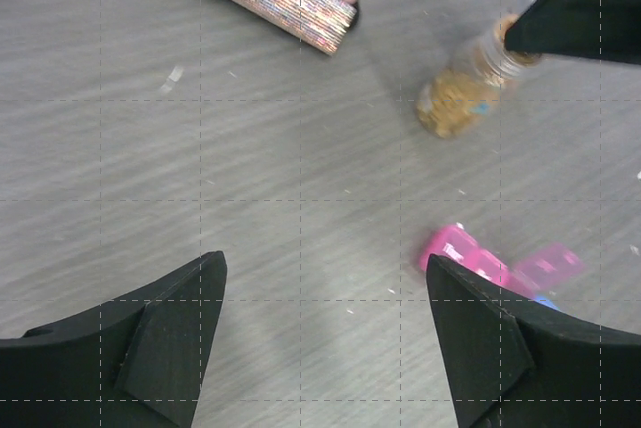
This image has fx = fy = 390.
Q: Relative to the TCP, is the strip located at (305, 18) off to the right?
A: No.
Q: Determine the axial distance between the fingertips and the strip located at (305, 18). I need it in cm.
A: 20.8cm from the fingertips.
